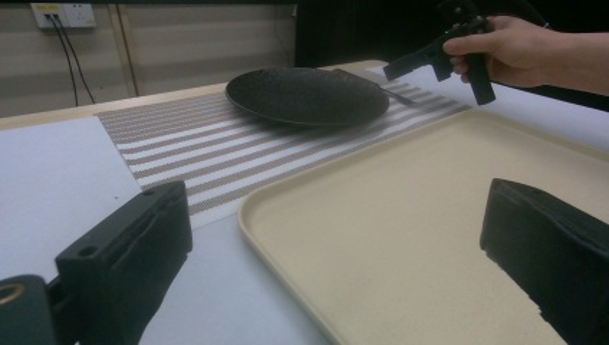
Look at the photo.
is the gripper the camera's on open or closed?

it's open, with its two fingers spread wide apart.

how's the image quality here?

a bit soft and grainy

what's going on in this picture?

a hand holds a black device near a dark, round pan-like object on a striped mat, with a beige tray in the foreground and two dark gripper fingers at the edges.

Which is closer: the mat at x=178, y=144, the spot at x=461, y=137? Reply in plain English.

Of the mat at x=178, y=144 and the spot at x=461, y=137, the lower depth value goes to the mat at x=178, y=144.

Which of the spot at x=151, y=42 or the tray at x=431, y=216 is the shorter distance from the camera? Reply in plain English.

The nearer to the camera, of the spot at x=151, y=42 and the tray at x=431, y=216, is the tray at x=431, y=216.

